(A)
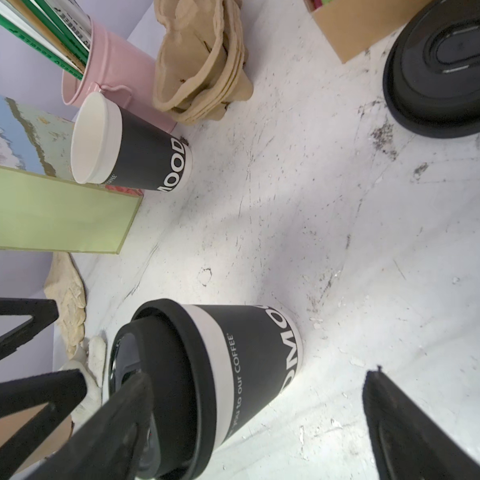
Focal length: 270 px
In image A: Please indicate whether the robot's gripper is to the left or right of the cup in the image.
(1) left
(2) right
2

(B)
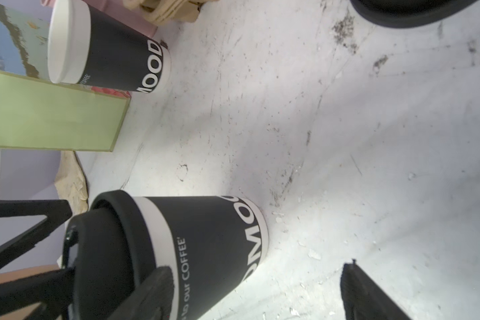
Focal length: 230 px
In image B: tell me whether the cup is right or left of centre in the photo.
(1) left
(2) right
1

